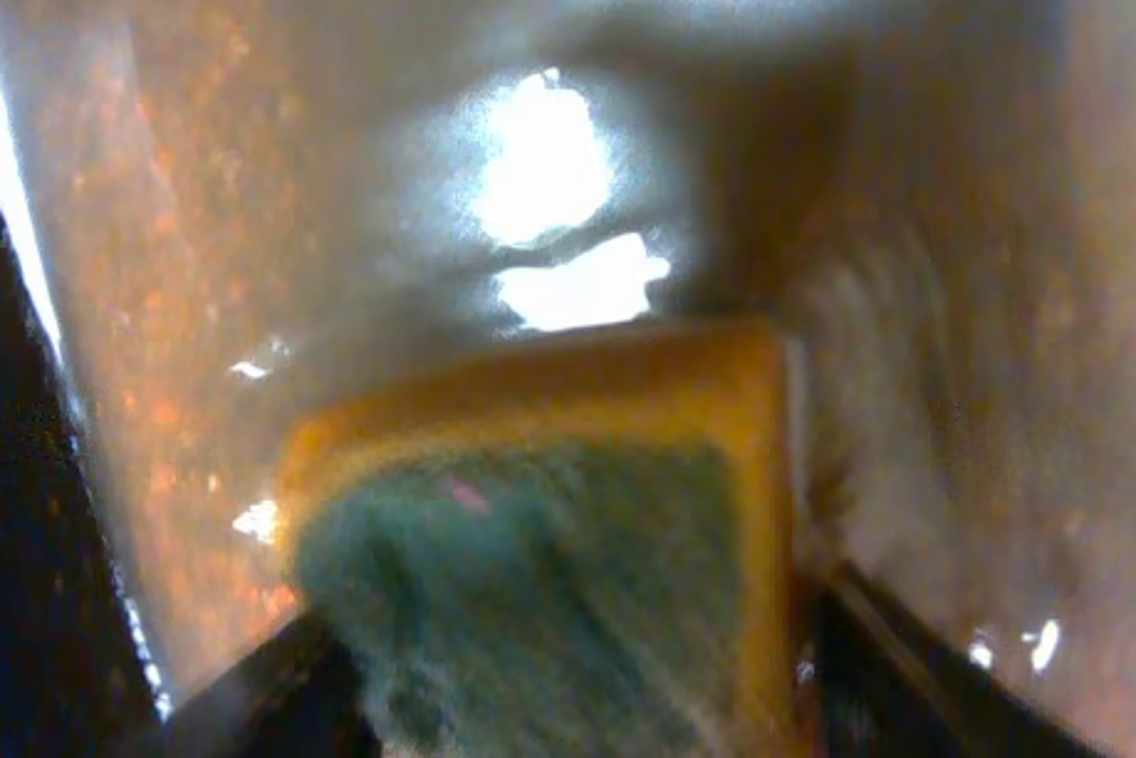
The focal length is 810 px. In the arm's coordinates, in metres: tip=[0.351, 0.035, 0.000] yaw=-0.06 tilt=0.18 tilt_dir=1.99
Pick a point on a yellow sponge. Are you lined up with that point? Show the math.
Yellow sponge: at (560, 514)
Spot straight below the gripper: (602, 603)
Error right in the image ≈ -0.002 m
Error up in the image ≈ 0.022 m
Image right, in the arm's axes = (cos(yaw), sin(yaw)) = (cos(-0.06), sin(-0.06)) = (0.998, -0.060)
Image up, in the arm's axes = (-sin(yaw), cos(yaw)) = (0.060, 0.998)
Move = error right · image right + error up · image up = -0.002 · (0.998, -0.060) + 0.022 · (0.060, 0.998) = (-0.001, 0.022) m
Target = tip + move = (0.351, 0.035) + (-0.001, 0.022) = (0.350, 0.057) m
Length of the move = √((-0.001)² + 0.022²) = 0.022 m
Lined up (within 0.02 m)? 0.022 ≥ 0.02, so no
